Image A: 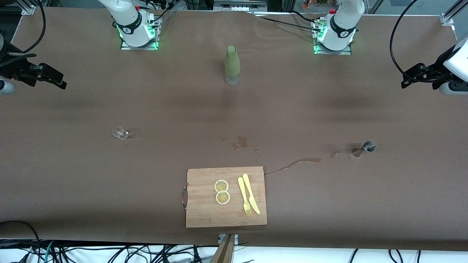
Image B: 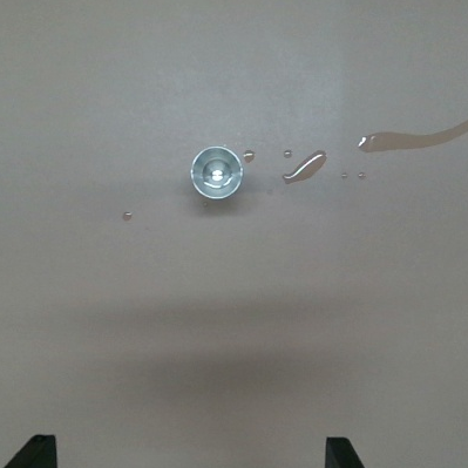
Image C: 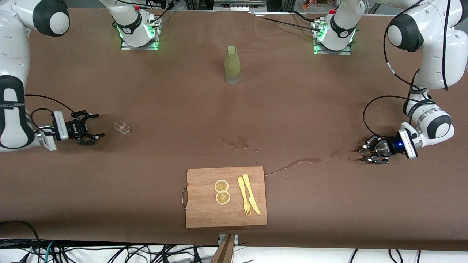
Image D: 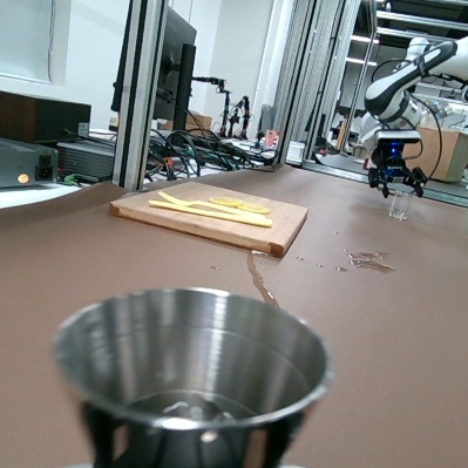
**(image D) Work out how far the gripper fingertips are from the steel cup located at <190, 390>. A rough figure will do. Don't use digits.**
five centimetres

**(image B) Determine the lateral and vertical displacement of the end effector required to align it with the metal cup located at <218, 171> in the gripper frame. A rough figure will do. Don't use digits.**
right one centimetre; up fifteen centimetres

